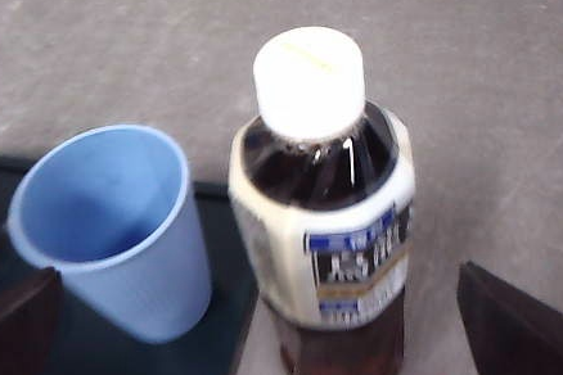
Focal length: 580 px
Input: How far is the dark bottle from where the fingertips are?
Output: 2.1 in
